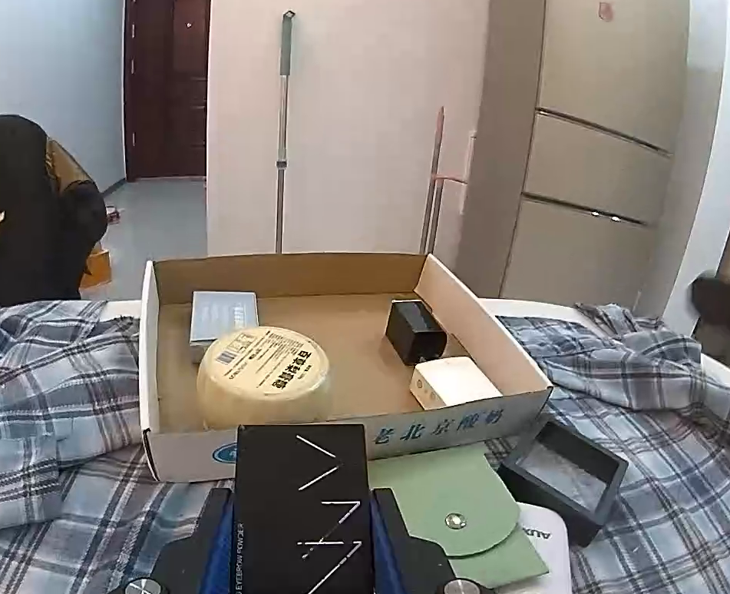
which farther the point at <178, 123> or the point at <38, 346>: the point at <178, 123>
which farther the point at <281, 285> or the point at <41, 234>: the point at <41, 234>
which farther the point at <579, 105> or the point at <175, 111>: the point at <175, 111>
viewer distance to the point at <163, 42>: 346.6 centimeters
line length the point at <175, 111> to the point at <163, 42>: 67.8 centimeters
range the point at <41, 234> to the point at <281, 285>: 109.9 centimeters
